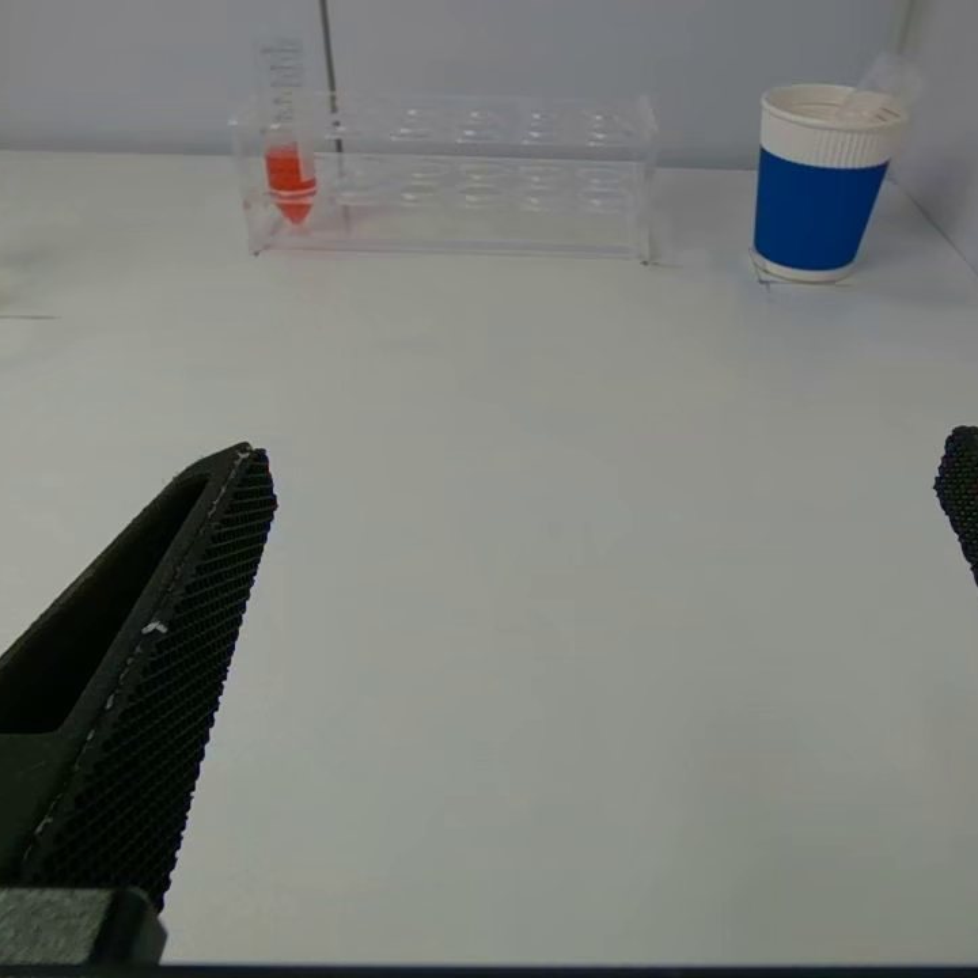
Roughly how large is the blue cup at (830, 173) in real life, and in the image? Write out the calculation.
True size ≈ 11.1 cm
Edge pixels: (824, 281), (836, 86)
Apparent size = √((836 − 824)² + (281 − 86)²) = 195 px
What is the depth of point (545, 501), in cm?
34.4
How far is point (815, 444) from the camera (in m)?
0.379
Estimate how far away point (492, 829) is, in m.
0.235
